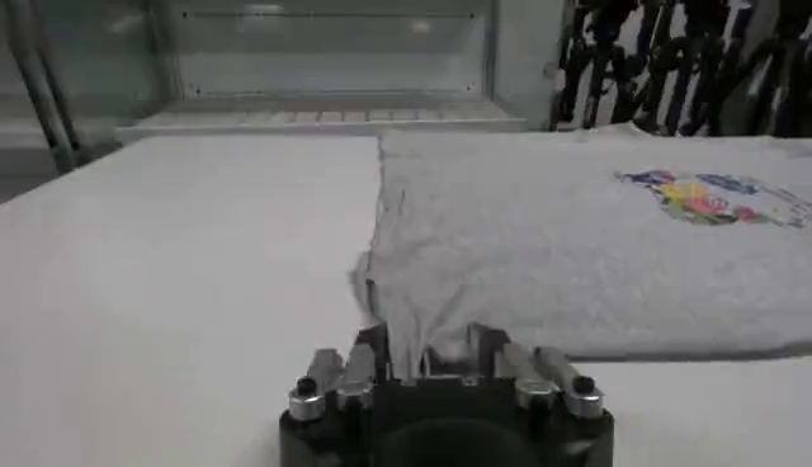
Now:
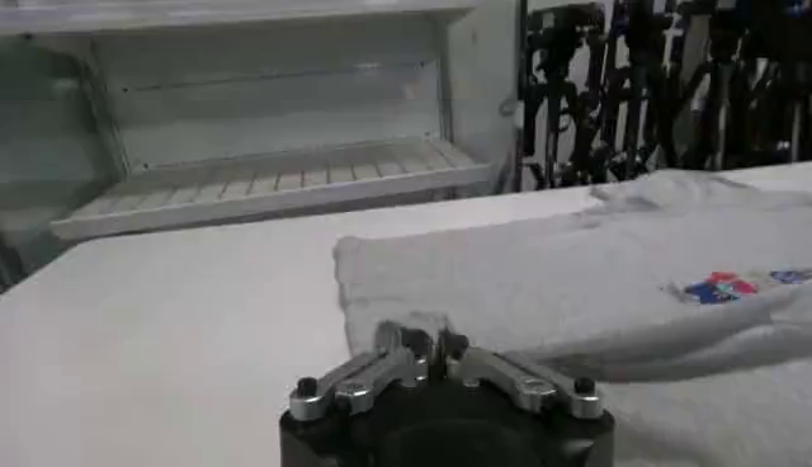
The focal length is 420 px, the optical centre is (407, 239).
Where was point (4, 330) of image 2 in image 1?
[94, 187]
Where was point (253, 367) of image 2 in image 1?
[294, 229]
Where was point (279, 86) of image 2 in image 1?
[330, 25]
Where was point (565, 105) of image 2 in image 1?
[610, 69]
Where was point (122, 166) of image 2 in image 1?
[176, 90]
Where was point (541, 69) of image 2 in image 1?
[591, 30]
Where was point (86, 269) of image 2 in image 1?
[154, 155]
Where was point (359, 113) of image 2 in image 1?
[404, 60]
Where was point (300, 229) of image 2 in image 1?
[340, 144]
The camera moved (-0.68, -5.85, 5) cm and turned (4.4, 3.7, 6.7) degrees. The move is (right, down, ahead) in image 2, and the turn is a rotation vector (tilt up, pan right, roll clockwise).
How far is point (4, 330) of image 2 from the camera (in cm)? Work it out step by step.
Same point in image 1: (94, 187)
Lens distortion: small
With the camera's turn undone = (94, 187) rotated by (-4.4, -3.7, -6.7) degrees = (49, 258)
Parallax in y = 258 - 330 = -72 px
Pixels from centre = 258 - 239 = 19 px
Depth = (focal length · move down - pixels from centre · move ahead) / parallax = (420 · (-5.85) - 19 · 5) / (-72) = (-2457 - 95) / (-72) = -2552 / (-72) = 35.4 cm
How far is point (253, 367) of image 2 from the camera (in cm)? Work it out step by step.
Same point in image 1: (294, 229)
Lens distortion: small
With the camera's turn undone = (294, 229) rotated by (-4.4, -3.7, -6.7) degrees = (266, 277)
Parallax in y = 277 - 367 = -90 px
Pixels from centre = 277 - 239 = 38 px
Depth = (focal length · move down - pixels from centre · move ahead) / parallax = (420 · (-5.85) - 38 · 5) / (-90) = (-2457 - 190) / (-90) = -2647 / (-90) = 29.4 cm
